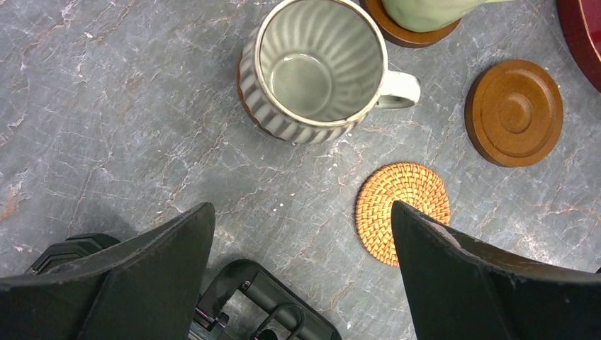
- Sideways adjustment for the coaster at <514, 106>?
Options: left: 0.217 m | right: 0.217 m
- right: 0.217 m
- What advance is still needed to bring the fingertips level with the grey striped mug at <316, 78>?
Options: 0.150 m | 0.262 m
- 0.150 m
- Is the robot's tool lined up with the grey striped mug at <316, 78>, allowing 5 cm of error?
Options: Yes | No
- Yes
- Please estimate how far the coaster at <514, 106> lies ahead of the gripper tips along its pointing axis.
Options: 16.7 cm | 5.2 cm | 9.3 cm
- 16.7 cm
